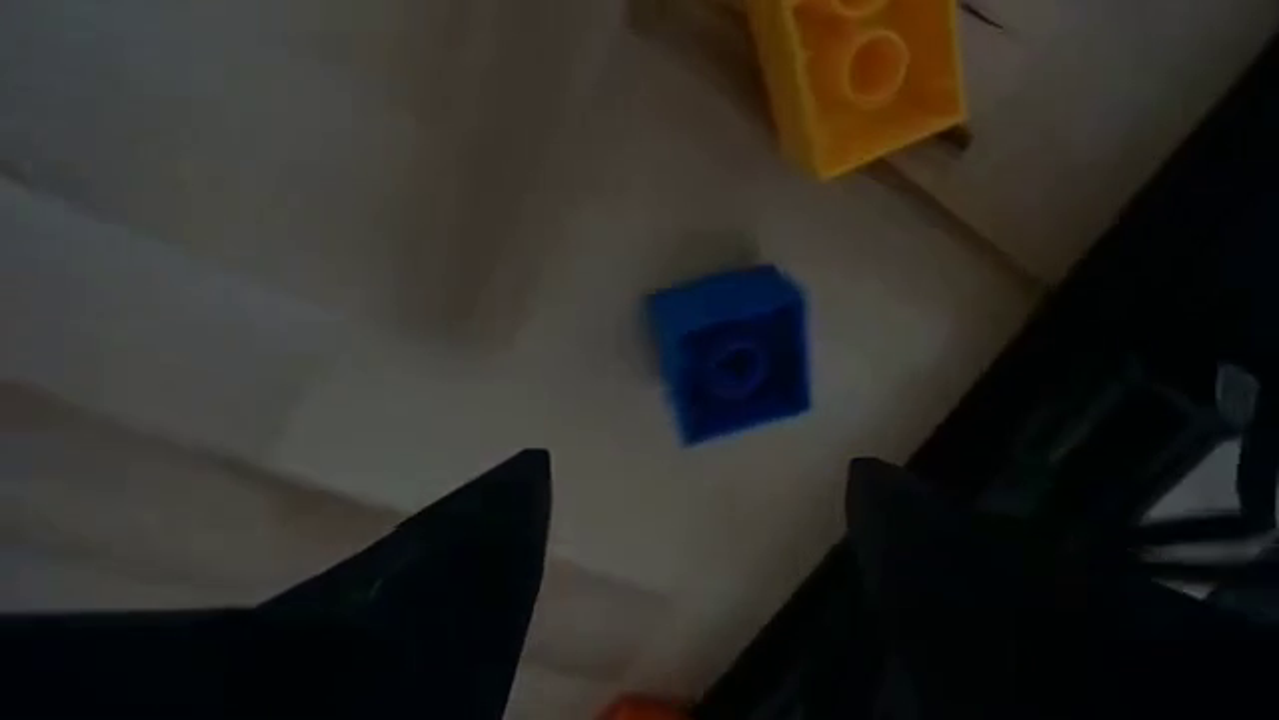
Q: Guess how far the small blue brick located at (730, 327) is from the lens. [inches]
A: About 5.6 inches
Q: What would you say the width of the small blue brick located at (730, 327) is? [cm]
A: About 3.3 centimetres
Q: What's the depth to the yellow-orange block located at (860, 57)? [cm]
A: About 12.2 centimetres
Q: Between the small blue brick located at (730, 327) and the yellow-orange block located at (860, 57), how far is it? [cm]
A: About 5.8 centimetres
